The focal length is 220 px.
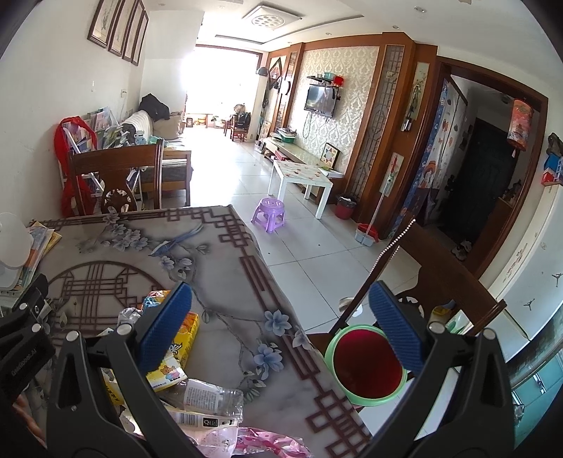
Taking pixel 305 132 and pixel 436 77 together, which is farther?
pixel 305 132

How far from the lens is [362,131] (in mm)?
2242

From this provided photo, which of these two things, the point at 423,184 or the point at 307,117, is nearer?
the point at 423,184

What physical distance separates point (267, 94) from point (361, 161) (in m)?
3.12

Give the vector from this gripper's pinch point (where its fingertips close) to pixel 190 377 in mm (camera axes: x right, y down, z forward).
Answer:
(-154, 230, 145)

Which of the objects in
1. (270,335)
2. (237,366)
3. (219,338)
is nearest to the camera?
(237,366)

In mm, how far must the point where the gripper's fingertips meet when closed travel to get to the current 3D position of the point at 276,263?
1540

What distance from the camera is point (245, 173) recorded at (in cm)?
310.1

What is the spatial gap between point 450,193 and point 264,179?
3.12m

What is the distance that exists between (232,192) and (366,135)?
1716 mm

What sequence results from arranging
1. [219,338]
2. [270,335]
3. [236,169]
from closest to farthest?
[219,338] → [270,335] → [236,169]

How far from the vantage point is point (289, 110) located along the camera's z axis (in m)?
3.67

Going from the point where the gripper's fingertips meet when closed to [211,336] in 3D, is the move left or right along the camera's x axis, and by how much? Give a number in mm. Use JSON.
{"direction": "left", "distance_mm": 132}

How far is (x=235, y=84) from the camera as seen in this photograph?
14.277 feet

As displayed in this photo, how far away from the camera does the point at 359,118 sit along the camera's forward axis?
7.624 feet

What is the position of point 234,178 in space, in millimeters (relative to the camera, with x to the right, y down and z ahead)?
(-617, -568, 2850)

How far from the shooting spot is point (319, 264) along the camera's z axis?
1.74 meters

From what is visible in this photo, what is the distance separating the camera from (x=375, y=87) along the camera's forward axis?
1.96 m

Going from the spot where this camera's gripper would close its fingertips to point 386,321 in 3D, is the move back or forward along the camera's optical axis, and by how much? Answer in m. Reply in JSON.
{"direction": "back", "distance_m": 0.043}

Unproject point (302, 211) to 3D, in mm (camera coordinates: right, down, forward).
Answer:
(256, -106, 2450)

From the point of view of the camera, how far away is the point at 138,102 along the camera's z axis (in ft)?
8.19

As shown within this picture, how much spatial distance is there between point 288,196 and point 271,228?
0.84m

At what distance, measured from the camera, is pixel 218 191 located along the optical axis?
8.093ft

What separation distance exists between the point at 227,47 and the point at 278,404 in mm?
5658

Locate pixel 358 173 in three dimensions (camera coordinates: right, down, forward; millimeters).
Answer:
(934, -569, 2431)

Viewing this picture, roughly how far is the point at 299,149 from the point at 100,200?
9.974ft
